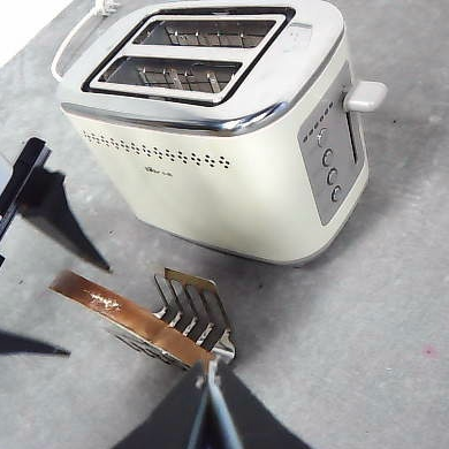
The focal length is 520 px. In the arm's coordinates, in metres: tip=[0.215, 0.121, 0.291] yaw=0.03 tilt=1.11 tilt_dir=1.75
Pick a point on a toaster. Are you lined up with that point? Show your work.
Toaster: pixel (225, 127)
Spot straight below the gripper: below the picture
Gap right in the picture ≈ -0.016 m
Gap up in the picture ≈ 0.254 m
Picture right, in the arm's axes = (cos(yaw), sin(yaw)) = (cos(0.03), sin(0.03)) = (1.000, 0.030)
Picture up, in the arm's axes = (-sin(yaw), cos(yaw)) = (-0.030, 1.000)
Move = gap right × picture right + gap up × picture up = -0.016 × (1.000, 0.030) + 0.254 × (-0.030, 1.000) = (-0.024, 0.254) m
New position = tip + move = (0.215, 0.121) + (-0.024, 0.254) = (0.191, 0.375) m
Distance to move = √((-0.024)² + 0.254²) = 0.255 m
Lined up (within 0.02 m)? 0.255 ≥ 0.02, so no
